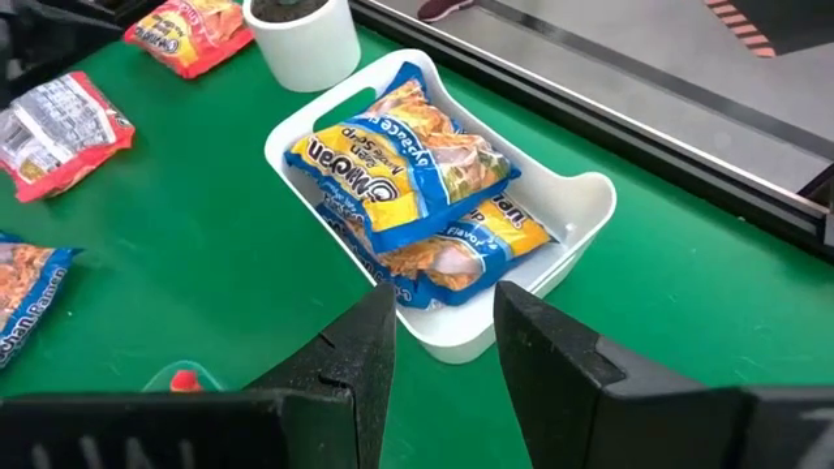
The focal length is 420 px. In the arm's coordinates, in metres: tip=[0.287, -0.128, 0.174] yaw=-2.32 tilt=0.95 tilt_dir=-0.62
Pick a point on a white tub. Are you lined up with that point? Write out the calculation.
White tub: at (574, 215)
Spot straight below the gripper: (483, 416)
Error right in the picture ≈ 0.068 m
Error up in the picture ≈ 0.107 m
Picture right, in the arm's axes = (cos(yaw), sin(yaw)) = (cos(-2.32), sin(-2.32)) = (-0.681, -0.732)
Picture up, in the arm's axes = (-sin(yaw), cos(yaw)) = (0.732, -0.681)
Move = error right * picture right + error up * picture up = 0.068 * (-0.681, -0.732) + 0.107 * (0.732, -0.681) = (0.032, -0.123) m
Target = tip + move = (0.287, -0.128) + (0.032, -0.123) = (0.319, -0.251) m
Length of the move = sqrt(0.032^2 + (-0.123)^2) = 0.127 m
Lined up (within 0.02 m)? 0.127 >= 0.02, so no
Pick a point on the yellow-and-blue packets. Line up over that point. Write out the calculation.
Yellow-and-blue packets: at (405, 176)
Spot straight below the gripper: (483, 416)
Error right in the picture ≈ -0.032 m
Error up in the picture ≈ 0.124 m
Picture right, in the arm's axes = (cos(yaw), sin(yaw)) = (cos(-2.32), sin(-2.32)) = (-0.681, -0.732)
Picture up, in the arm's axes = (-sin(yaw), cos(yaw)) = (0.732, -0.681)
Move = error right * picture right + error up * picture up = -0.032 * (-0.681, -0.732) + 0.124 * (0.732, -0.681) = (0.113, -0.061) m
Target = tip + move = (0.287, -0.128) + (0.113, -0.061) = (0.400, -0.189) m
Length of the move = sqrt(0.113^2 + (-0.061)^2) = 0.128 m
Lined up to begin with (within 0.02 m)? 0.128 >= 0.02, so no
